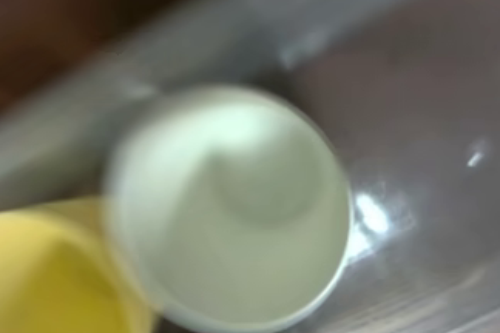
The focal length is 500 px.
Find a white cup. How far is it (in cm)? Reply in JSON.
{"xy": [230, 218], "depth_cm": 17.9}
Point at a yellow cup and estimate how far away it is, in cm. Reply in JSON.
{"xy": [17, 296], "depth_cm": 18.4}
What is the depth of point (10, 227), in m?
0.171
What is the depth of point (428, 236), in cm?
25.3
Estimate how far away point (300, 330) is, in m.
0.265
